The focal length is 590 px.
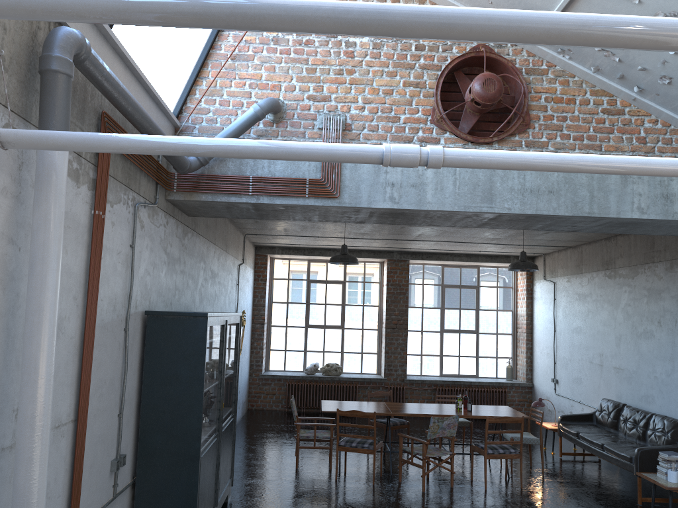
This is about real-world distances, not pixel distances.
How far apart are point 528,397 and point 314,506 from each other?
857 cm

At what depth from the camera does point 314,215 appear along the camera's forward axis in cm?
667

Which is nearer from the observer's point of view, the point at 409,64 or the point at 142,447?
the point at 142,447

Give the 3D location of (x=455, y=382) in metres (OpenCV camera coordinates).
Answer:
(2.78, 3.08, 14.04)

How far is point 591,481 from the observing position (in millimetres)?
8625

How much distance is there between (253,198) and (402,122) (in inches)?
69.6

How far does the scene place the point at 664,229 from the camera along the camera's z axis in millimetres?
6726

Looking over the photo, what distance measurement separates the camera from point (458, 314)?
49.5ft

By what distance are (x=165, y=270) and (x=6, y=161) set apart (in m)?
3.19

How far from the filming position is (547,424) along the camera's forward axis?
35.2 ft

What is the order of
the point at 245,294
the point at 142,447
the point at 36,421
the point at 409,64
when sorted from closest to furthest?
the point at 36,421 < the point at 142,447 < the point at 409,64 < the point at 245,294

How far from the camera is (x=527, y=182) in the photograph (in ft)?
20.0

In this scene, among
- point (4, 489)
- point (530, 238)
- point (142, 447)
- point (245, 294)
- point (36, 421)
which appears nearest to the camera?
point (36, 421)

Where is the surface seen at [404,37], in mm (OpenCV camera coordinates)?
(174, -578, 1566)

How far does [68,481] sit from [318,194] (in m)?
3.39

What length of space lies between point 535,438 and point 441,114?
547cm

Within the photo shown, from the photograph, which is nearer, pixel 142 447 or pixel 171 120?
pixel 142 447

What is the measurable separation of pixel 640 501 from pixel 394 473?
10.7 ft

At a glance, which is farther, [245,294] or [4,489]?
[245,294]

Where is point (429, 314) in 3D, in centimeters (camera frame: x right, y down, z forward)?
(232, 155, 1506)

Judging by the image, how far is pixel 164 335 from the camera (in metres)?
5.30

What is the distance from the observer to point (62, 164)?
3.02 meters

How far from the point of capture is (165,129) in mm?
5791
